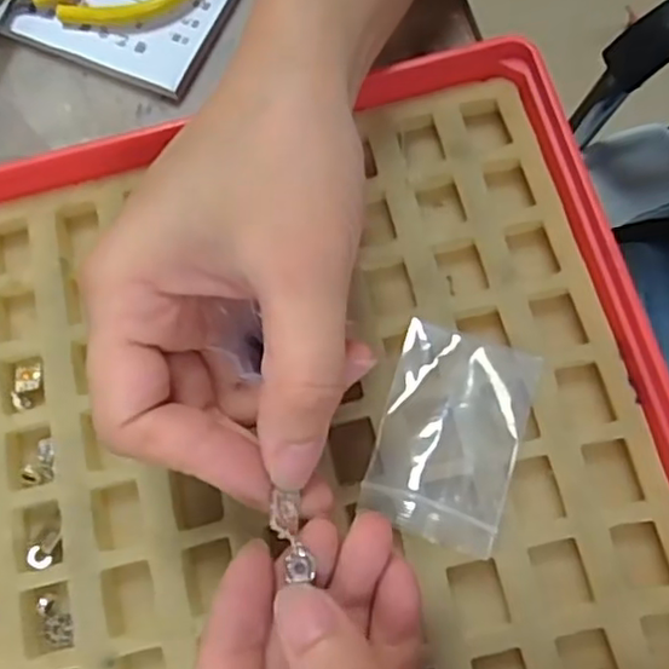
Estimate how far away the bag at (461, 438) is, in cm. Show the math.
Endpoints: (481, 337), (420, 538)
Actual size ~ 6.4 cm
Apparent size = sqrt((481 - 420)**2 + (538 - 337)**2) = 210 px
Focal length ~ 740 px
Distance from the camera = focal length * actual size / apparent size = 740 * 6.4 / 210 = 22.6 cm
